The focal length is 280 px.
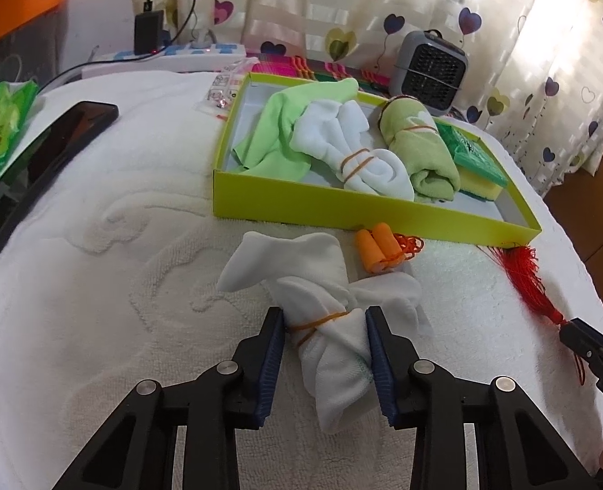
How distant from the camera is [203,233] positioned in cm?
14.9

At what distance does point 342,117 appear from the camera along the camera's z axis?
6.77 inches

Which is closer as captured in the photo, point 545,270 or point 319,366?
point 319,366

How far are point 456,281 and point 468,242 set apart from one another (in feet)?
0.144

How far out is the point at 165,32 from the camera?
322 mm

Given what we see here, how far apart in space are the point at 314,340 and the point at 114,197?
0.491 ft

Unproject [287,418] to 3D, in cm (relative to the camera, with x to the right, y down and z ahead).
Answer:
(-0.8, 7.5, 10.3)

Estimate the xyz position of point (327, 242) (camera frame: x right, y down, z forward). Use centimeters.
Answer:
(1.2, -0.1, 12.9)

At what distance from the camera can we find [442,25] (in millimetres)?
364

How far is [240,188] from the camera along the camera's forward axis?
138mm

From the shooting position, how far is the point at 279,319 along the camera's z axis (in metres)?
0.108

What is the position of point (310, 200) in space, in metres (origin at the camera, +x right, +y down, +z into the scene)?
(0.005, -0.024, 0.147)

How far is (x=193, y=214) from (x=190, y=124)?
10.1 centimetres

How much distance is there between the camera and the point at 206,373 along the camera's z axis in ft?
0.254

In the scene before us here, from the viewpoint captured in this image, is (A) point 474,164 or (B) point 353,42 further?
(B) point 353,42

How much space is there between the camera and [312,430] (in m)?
0.102

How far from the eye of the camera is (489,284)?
0.579 ft

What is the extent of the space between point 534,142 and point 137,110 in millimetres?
1030

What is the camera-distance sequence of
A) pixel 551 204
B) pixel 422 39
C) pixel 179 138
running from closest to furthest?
pixel 179 138
pixel 422 39
pixel 551 204

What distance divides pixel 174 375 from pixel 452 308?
0.163 meters

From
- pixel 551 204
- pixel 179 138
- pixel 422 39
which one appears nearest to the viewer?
pixel 179 138

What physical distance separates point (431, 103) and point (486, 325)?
1.196 ft

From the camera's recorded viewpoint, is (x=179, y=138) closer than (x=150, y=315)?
No
